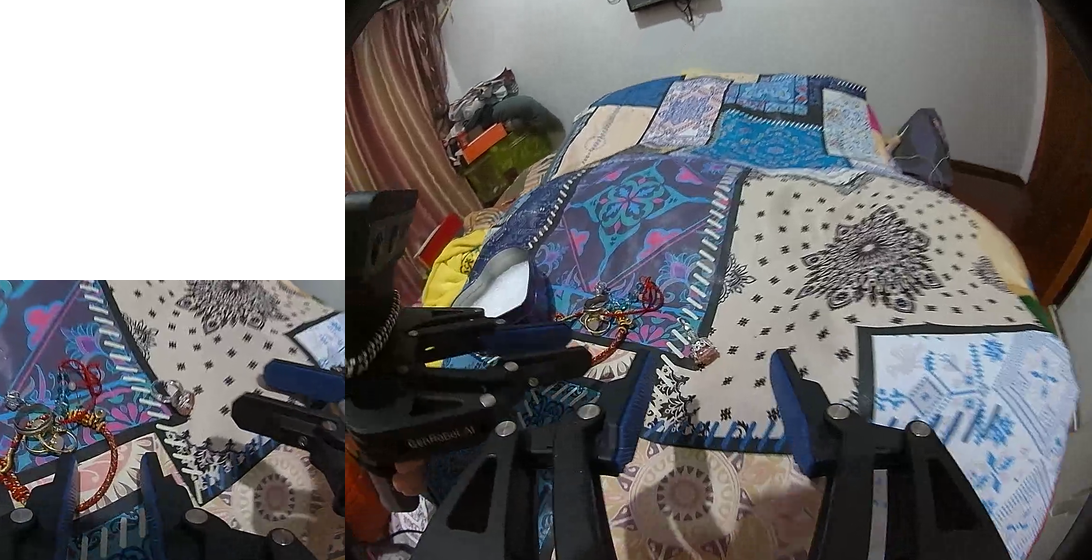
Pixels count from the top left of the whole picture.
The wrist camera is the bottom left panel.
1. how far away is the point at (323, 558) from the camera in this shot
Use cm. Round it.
15 cm
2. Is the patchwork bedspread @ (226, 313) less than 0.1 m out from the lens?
no
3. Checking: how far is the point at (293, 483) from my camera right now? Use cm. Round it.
17 cm
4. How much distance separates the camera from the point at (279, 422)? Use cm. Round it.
12 cm
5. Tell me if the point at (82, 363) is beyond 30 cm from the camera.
no
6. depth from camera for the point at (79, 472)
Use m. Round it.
0.14 m
